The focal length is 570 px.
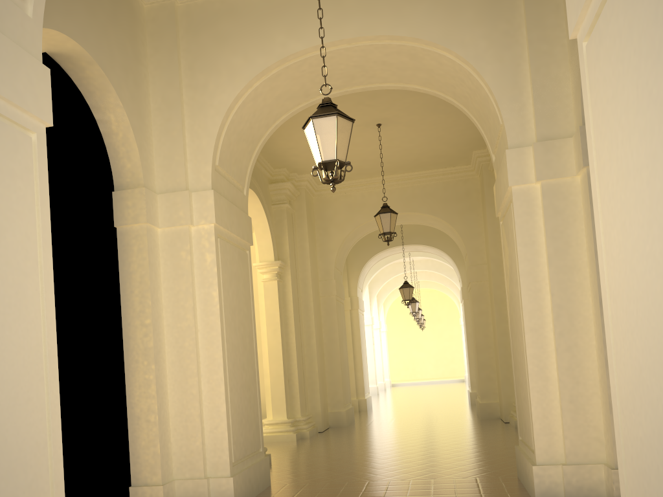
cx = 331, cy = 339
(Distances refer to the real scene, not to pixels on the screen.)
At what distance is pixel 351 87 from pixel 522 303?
411 centimetres

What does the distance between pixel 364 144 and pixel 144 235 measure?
7365 millimetres

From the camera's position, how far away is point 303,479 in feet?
28.1

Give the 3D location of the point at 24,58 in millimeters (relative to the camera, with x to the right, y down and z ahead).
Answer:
(-2087, -1905, 3852)

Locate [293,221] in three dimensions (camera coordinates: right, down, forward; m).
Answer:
(-0.97, -3.00, 14.50)

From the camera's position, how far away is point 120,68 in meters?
6.54

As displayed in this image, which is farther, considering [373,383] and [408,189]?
[373,383]

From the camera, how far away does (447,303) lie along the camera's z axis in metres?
41.1

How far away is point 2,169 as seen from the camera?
3.62m

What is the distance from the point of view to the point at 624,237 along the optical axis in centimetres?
287

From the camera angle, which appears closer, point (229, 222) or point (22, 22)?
point (22, 22)

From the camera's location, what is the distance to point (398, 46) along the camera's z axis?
276 inches

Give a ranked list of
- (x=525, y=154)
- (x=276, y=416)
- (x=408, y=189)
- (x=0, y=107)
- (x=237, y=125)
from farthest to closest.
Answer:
(x=408, y=189), (x=276, y=416), (x=237, y=125), (x=525, y=154), (x=0, y=107)

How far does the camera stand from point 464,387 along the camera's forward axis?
95.0 feet

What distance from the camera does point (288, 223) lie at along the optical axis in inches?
554

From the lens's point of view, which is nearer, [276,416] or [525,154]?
[525,154]

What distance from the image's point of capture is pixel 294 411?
1376 cm

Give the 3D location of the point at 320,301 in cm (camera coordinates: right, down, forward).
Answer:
(-31, -103, 1549)

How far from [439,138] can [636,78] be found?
10.8m

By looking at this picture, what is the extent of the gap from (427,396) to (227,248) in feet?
60.7

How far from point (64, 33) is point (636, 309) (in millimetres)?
5713

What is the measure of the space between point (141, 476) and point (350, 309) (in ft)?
44.7

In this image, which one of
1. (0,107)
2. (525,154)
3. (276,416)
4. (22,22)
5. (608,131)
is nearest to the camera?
(608,131)
